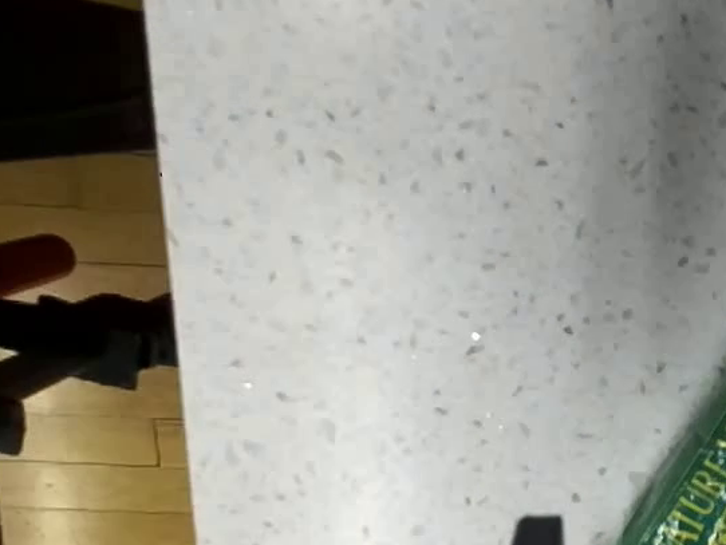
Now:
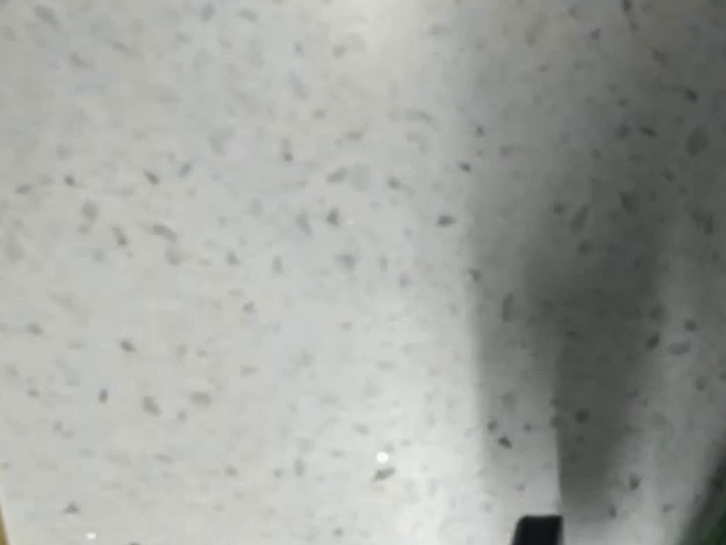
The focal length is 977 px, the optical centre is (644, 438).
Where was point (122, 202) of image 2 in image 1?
[305, 132]
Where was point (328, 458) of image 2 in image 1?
[436, 335]
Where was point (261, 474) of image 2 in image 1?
[384, 344]
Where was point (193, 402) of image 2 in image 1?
[339, 285]
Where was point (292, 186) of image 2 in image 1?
[432, 130]
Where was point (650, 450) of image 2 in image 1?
[674, 343]
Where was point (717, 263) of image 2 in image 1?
out of view
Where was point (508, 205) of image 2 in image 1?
[587, 154]
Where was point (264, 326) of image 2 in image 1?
[400, 231]
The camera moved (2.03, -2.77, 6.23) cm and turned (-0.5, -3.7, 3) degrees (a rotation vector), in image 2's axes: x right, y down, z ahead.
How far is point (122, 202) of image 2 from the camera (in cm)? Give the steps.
Same point in image 1: (305, 132)
Lens distortion: small
With the camera's turn undone = (305, 132) rotated by (0.5, 3.7, -3) degrees = (358, 145)
Shift in x = 358 - 122 = 236 px
Pixels from centre = 358 - 644 = -286 px
Depth = (focal length * move right - pixels from centre * move ahead) / shift = (977 * 2.03 - (-286) * 6.23) / 236 = (1983.31 - (-1781.78)) / 236 = 3765.09 / 236 = 16.0 cm
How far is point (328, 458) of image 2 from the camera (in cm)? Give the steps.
Same point in image 1: (436, 335)
Lens distortion: small
With the camera's turn undone = (436, 335) rotated by (0.5, 3.7, -3) degrees = (496, 337)
Shift in x = 496 - 328 = 168 px
Pixels from centre = 496 - 644 = -148 px
Depth = (focal length * move right - pixels from centre * move ahead) / shift = (977 * 2.03 - (-148) * 6.23) / 168 = (1983.31 - (-922.04)) / 168 = 2905.35 / 168 = 17.3 cm
